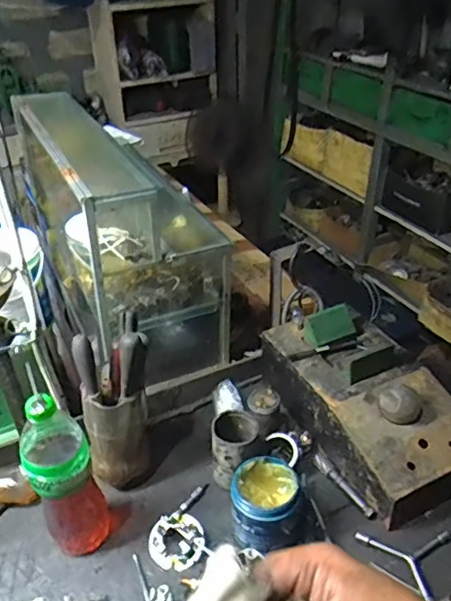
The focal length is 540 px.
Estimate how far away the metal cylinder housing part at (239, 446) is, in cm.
81.5
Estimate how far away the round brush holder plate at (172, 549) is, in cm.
74.3
